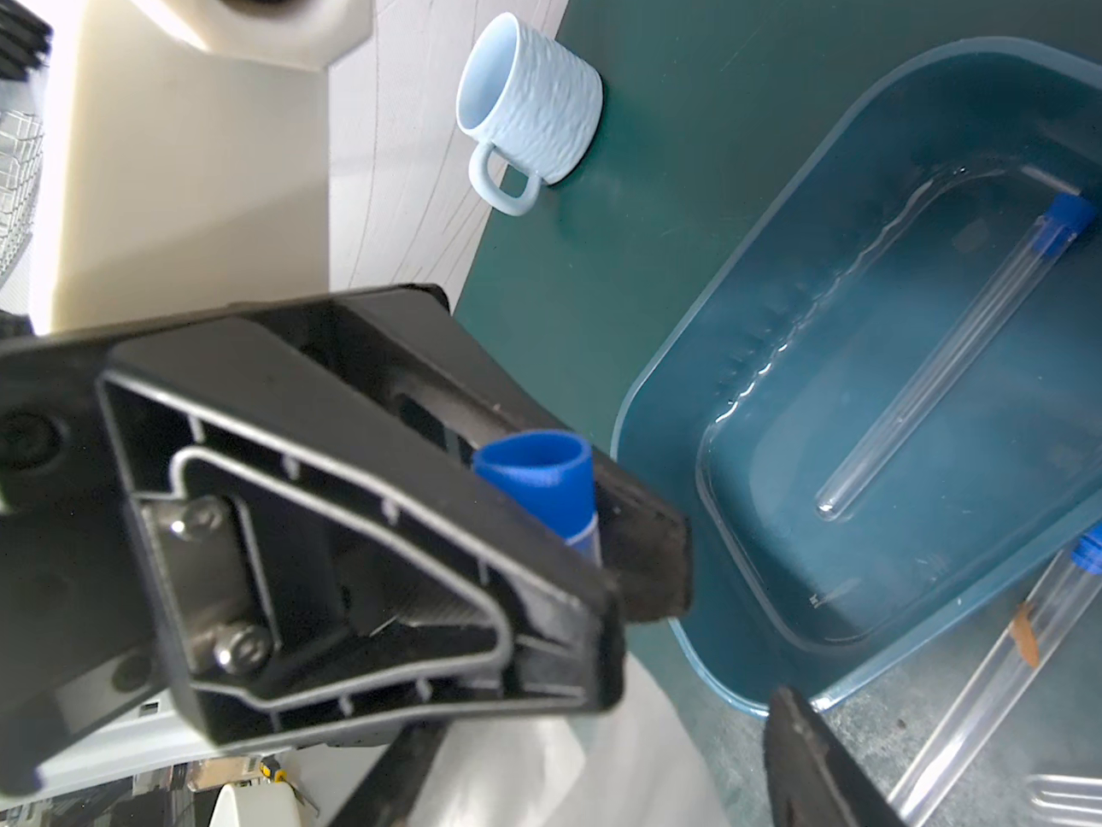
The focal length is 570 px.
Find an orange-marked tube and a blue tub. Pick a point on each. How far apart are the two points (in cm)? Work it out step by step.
Orange-marked tube: pixel (1006, 663), depth ≈ 22.3 cm
Blue tub: pixel (737, 297), depth ≈ 28.4 cm
Offset in the image plane ≈ 16.9 cm
Depth offset = 28.4 − 22.3 = 6.1 cm
Straight-line distance = √(offset in the image plane² + depth offset²) = √(16.9² + 6.1²) = 18.0 cm
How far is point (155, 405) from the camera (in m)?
0.086
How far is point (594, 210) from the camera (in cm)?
47.1
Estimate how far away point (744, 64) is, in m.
0.383
